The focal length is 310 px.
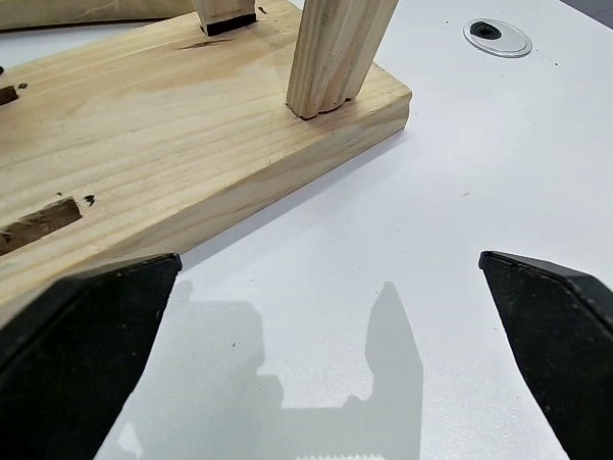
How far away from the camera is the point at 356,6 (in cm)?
12.9

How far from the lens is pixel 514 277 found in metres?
0.08

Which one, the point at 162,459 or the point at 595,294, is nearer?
the point at 595,294

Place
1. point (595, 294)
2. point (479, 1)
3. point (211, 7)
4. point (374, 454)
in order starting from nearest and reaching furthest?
1. point (595, 294)
2. point (374, 454)
3. point (211, 7)
4. point (479, 1)

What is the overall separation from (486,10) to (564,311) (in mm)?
344

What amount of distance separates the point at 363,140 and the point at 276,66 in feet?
0.23

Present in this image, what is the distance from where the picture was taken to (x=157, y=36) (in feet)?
0.67

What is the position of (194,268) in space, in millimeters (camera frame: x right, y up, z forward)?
(-53, -19, 150)

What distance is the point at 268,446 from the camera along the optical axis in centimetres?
11.2

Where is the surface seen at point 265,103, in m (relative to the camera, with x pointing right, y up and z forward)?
(-0.022, 0.069, 0.174)

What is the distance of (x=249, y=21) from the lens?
21.7cm

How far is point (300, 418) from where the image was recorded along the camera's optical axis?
11.7 cm

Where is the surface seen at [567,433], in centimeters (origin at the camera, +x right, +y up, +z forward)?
(5.4, -4.2, 5.8)

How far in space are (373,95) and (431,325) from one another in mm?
132

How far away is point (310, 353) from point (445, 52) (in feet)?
0.84

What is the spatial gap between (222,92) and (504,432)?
0.679ft

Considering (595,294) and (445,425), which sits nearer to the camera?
(595,294)

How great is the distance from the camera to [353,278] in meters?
0.15

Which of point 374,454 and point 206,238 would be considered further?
point 206,238

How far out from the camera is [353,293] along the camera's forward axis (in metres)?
0.14

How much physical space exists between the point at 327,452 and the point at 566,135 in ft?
0.79

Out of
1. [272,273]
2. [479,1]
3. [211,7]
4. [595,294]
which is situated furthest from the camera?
[479,1]

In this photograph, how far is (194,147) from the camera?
6.08 inches
